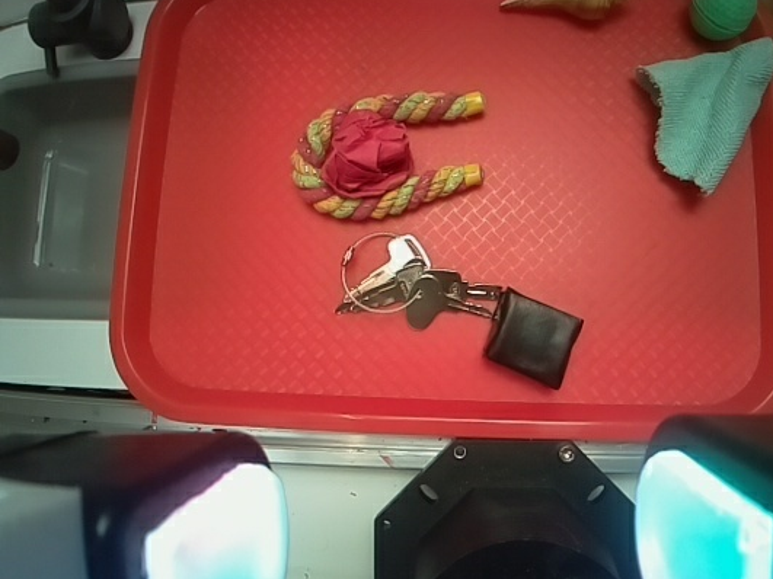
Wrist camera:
1. Would a 0.03 m slot accommodate the black fob widthwise?
no
2. please estimate depth for the green ball
0.273 m
3. I want to know how far the blue cloth @ (715, 111) is from the red fabric flower @ (366, 152).
0.209 m
4. Along the viewing direction, how far away is the black fob?
0.268 m
